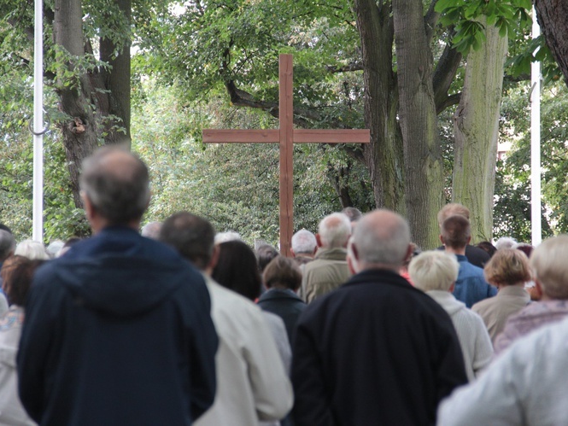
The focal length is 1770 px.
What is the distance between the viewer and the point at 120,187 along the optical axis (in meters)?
5.41

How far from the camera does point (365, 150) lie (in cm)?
3048

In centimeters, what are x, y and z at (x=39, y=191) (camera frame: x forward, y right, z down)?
(2953, -407, -36)

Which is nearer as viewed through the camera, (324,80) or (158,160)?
(324,80)

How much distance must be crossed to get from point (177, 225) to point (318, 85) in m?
37.8

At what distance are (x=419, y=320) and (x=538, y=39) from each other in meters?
8.89

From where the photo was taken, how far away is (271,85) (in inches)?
1700

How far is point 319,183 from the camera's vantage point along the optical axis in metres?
50.7

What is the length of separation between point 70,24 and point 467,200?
24.0 feet

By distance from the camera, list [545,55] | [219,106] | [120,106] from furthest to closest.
[219,106]
[120,106]
[545,55]

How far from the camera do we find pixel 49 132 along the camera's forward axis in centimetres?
3461

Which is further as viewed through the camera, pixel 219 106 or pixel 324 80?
pixel 219 106

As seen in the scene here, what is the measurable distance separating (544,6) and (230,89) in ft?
96.4

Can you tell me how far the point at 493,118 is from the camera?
94.1ft

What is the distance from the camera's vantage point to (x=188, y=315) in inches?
214

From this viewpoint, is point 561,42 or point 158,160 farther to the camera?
point 158,160

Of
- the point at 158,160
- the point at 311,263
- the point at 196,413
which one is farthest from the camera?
the point at 158,160

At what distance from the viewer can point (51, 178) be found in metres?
33.4

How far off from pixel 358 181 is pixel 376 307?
4400 cm

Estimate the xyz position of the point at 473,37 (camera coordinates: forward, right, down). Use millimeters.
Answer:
(16355, 1751, -1625)

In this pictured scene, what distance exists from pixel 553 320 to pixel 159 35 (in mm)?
34213

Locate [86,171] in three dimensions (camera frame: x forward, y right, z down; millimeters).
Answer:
(5470, -609, -129)

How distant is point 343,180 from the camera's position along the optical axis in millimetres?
51152
